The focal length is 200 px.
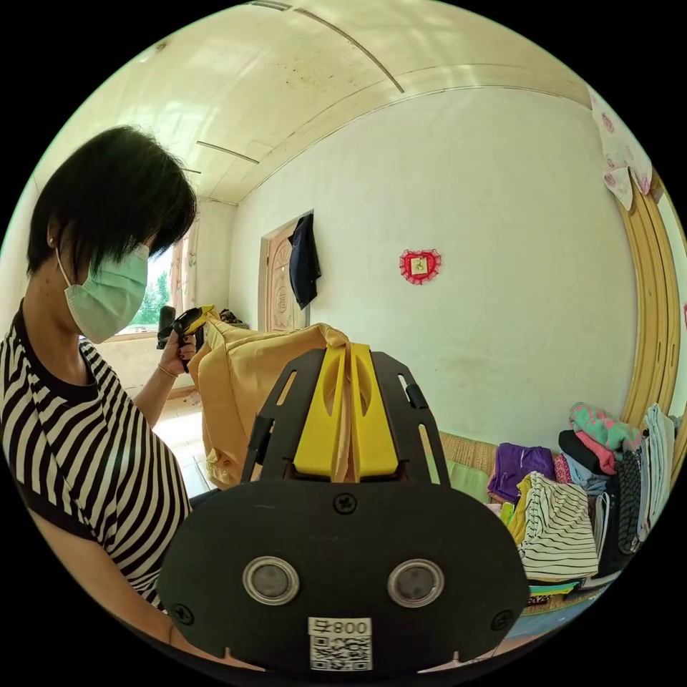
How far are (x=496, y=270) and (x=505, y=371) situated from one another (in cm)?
55.2

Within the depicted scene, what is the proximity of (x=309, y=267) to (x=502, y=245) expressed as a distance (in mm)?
1425

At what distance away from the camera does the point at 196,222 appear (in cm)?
242.2

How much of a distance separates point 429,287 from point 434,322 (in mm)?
212

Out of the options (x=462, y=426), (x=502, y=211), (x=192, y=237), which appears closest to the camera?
(x=502, y=211)

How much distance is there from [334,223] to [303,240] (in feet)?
1.006

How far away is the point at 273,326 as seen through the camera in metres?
2.393

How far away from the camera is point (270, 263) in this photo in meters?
2.282

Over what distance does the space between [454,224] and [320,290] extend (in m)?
1.157

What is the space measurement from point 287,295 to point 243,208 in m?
2.130

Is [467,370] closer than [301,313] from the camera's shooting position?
Yes

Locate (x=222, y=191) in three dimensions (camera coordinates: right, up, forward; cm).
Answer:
(-201.2, 255.6, 231.0)

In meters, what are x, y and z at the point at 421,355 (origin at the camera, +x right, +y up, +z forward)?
(0.478, -0.045, 1.211)

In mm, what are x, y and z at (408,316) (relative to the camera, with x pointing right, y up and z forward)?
(399, 199, 1226)

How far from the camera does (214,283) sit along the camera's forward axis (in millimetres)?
2999

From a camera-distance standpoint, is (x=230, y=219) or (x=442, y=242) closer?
(x=442, y=242)

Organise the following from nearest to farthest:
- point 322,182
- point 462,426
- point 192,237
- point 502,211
point 502,211
point 462,426
point 322,182
point 192,237

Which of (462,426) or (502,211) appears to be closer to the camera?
(502,211)

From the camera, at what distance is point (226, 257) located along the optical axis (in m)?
3.050

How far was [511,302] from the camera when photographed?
82.4 cm

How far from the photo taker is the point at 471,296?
0.960 metres

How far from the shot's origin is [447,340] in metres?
1.093

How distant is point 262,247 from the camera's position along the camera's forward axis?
2.343m
